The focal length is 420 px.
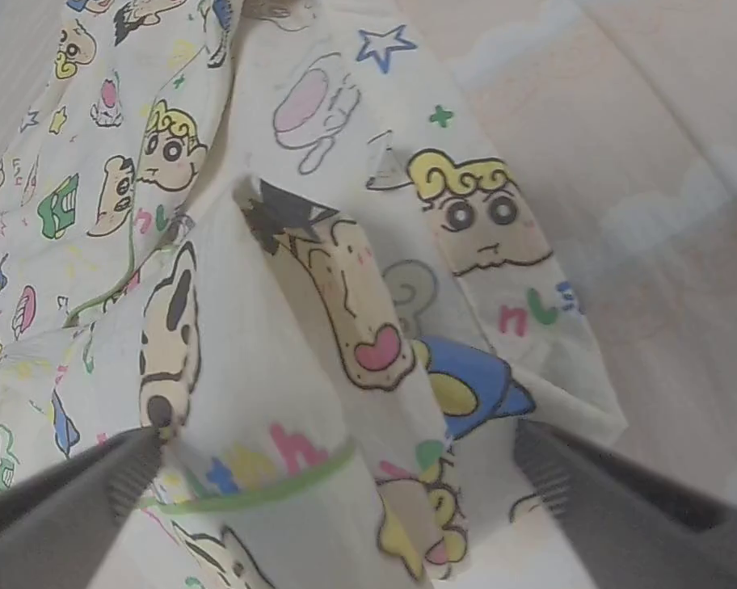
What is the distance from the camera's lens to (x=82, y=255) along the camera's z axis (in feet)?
0.64

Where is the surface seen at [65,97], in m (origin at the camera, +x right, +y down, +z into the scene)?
(-0.232, -0.144, 0.246)

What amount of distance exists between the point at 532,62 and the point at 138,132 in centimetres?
18.7

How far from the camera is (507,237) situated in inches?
4.63

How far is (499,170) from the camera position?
0.12m

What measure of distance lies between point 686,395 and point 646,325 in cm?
2.2

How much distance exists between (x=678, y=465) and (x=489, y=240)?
0.08m

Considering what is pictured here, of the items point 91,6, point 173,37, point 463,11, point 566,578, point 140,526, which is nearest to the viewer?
point 566,578

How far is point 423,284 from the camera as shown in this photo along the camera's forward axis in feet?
0.39

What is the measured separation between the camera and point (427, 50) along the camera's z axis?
0.14 metres

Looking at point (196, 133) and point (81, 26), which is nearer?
point (196, 133)

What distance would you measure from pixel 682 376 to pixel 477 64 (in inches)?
4.58

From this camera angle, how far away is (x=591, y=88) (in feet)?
0.38

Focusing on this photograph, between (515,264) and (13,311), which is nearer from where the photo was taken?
(515,264)

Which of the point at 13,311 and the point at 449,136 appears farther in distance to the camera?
the point at 13,311

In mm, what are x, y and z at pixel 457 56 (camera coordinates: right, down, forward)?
(34, -84, 134)

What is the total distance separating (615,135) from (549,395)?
7.7 centimetres

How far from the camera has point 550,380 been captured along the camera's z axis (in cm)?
11.2

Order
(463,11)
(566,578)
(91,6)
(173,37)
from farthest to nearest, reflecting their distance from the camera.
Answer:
(91,6), (173,37), (463,11), (566,578)

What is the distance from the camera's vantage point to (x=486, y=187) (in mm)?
122

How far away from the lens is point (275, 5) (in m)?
0.16

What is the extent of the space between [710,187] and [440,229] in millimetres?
80

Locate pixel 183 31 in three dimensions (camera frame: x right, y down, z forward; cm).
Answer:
(-10.1, -14.2, 18.6)
